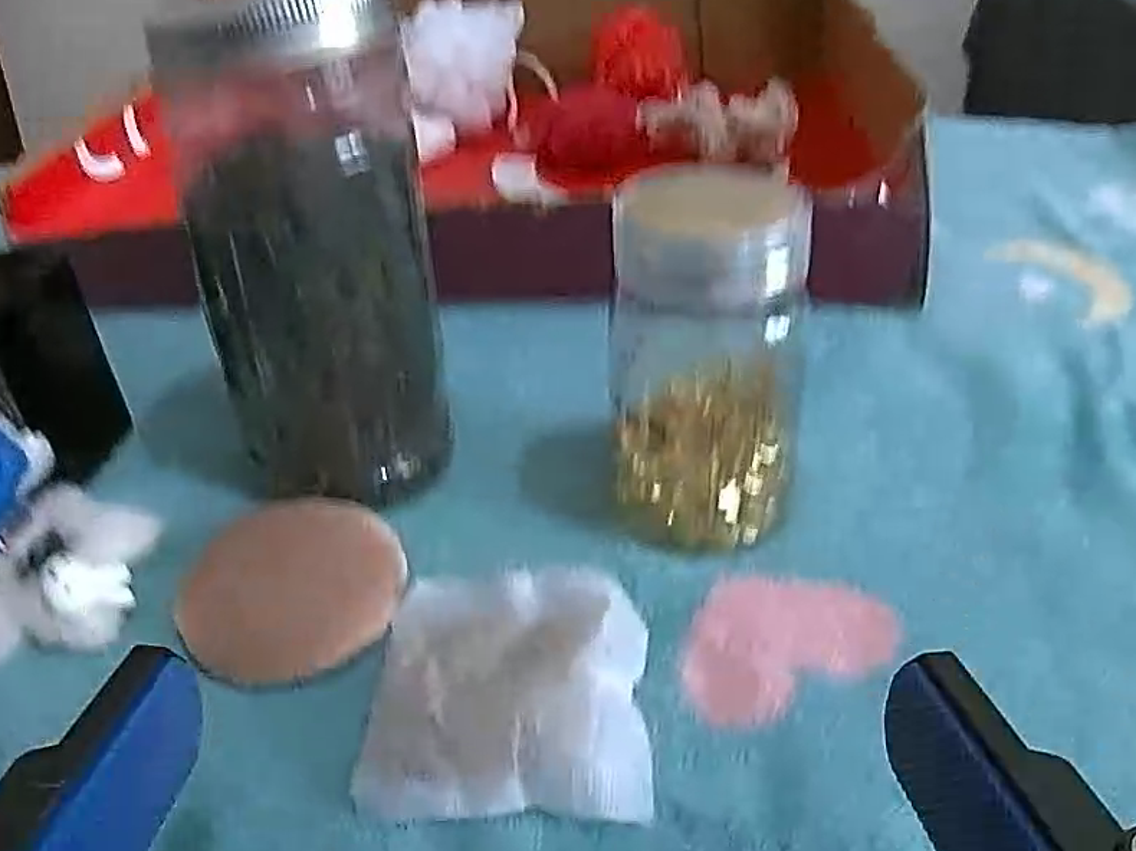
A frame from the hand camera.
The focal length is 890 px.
With respect to the picture, does the red plush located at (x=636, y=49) head down or up to reach the small jar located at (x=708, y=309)?
down
To end up at the red plush, does the small jar have to move farther from the camera or closer to it?
farther
For grasp planning: is the width of the small jar more than 70 mm?
no
